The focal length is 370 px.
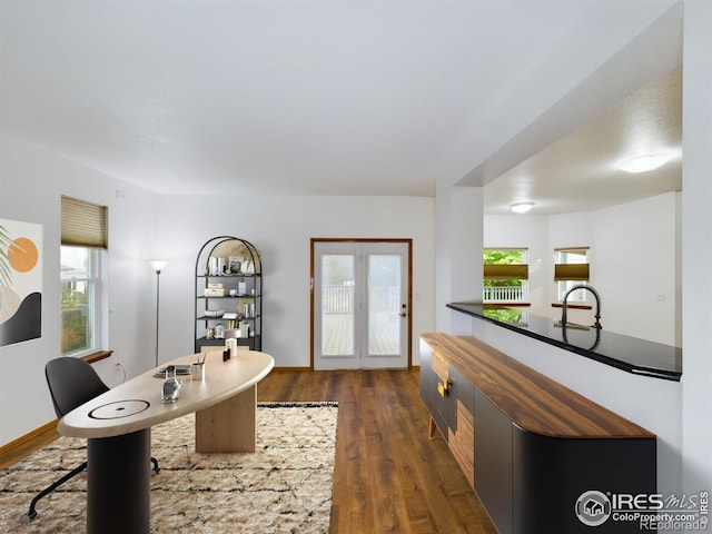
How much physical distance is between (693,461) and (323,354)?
15.3ft

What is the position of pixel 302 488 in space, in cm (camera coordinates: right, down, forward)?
(-36, 149, 250)

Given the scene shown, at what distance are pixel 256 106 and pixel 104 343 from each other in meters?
3.55

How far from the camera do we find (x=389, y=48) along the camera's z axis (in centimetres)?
184

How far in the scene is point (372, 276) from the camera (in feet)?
18.1

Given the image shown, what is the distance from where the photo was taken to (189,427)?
11.3ft

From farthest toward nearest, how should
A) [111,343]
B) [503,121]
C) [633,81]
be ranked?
[111,343] → [503,121] → [633,81]

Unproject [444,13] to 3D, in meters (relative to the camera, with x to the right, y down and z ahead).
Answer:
(0.37, -1.07, 1.58)

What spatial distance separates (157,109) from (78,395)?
6.56 ft

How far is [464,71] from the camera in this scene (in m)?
2.06

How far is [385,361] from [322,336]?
101 centimetres

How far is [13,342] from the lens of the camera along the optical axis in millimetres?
3127

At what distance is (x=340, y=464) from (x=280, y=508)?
2.13 ft

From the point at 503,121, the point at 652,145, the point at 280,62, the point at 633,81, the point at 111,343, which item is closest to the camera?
the point at 633,81

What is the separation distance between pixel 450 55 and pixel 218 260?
405cm

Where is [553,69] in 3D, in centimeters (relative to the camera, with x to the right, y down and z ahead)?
(97, -97, 184)

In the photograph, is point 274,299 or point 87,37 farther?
point 274,299

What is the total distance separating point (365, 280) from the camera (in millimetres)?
5512

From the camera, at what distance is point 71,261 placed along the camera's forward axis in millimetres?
3938

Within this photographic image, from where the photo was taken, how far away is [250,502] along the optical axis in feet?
7.73

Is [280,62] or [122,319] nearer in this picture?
[280,62]

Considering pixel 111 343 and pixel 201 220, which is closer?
pixel 111 343

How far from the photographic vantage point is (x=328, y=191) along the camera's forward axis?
5.23m
